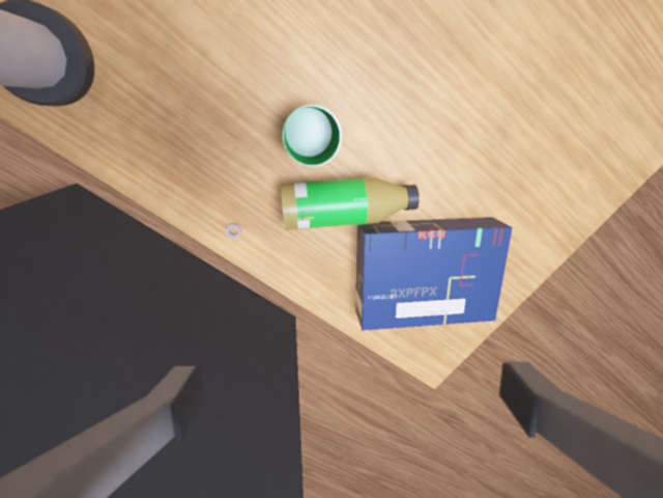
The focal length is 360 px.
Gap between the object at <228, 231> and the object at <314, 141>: 10.9 cm
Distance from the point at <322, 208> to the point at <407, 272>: 13.3 cm
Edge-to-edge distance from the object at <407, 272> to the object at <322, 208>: 0.7 cm
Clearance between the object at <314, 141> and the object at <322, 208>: 2.4 cm
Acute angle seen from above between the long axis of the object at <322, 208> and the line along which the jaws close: 2 degrees
